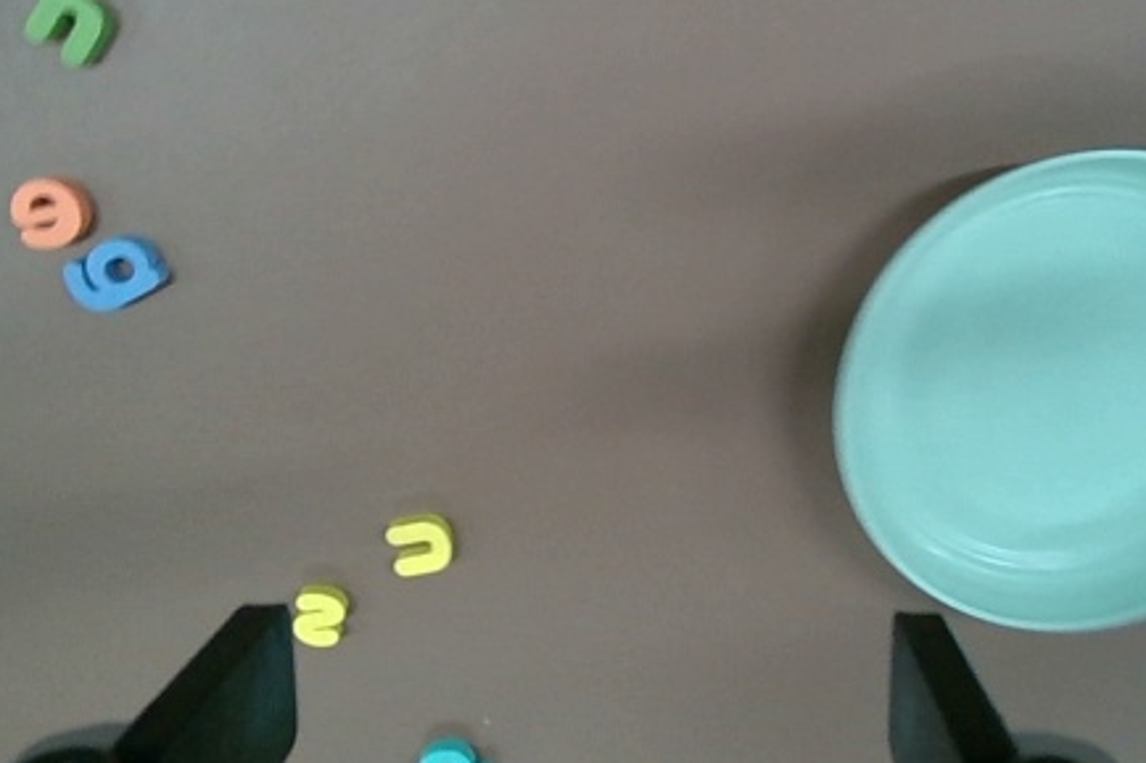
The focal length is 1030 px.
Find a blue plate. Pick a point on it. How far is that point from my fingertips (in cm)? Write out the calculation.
Where the fingertips would meet: pixel (602, 635), depth ≈ 16.4 cm
Blue plate: pixel (1094, 363), depth ≈ 41.3 cm
Forward = object depth − fingertip depth = 41.3 − 16.4 = 24.9 cm
Right of the fingertips ≈ 18.3 cm
Down from the fingertips ≈ -1.9 cm
Straight-line distance = √(forward² + right² + down²) = √(24.9² + 18.3² + (-1.9)²) = 31.0 cm
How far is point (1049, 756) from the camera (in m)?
0.110
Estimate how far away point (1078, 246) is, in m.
0.401
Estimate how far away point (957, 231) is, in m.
0.394
